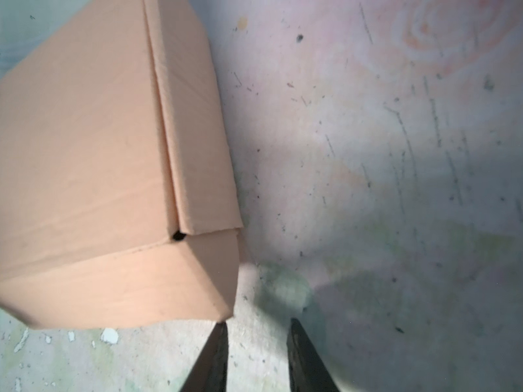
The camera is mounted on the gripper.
lateral correction for the box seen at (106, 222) ... left
end effector to the box axial ... 0.01 meters
